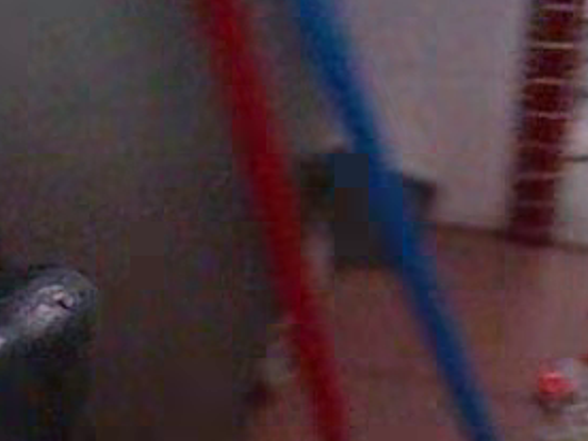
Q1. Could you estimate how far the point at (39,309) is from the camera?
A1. The camera is separated from the point at (39,309) by 8.7 cm.

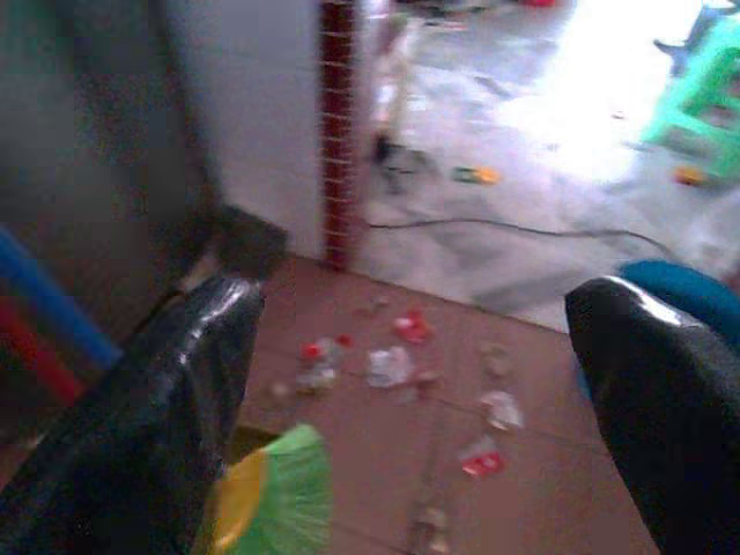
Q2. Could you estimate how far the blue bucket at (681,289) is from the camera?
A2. The camera is separated from the blue bucket at (681,289) by 92.8 cm.

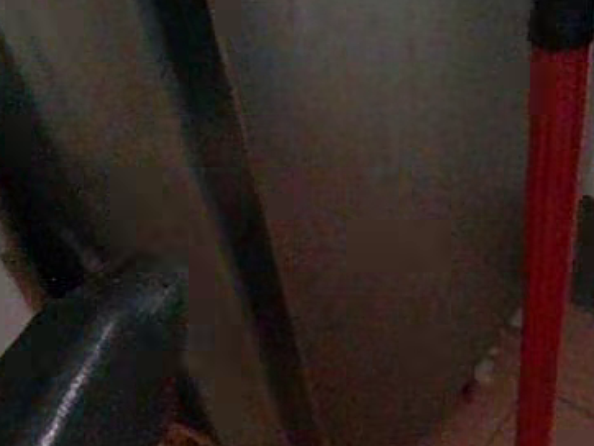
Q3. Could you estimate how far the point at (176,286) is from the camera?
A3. The camera is separated from the point at (176,286) by 9.6 cm.

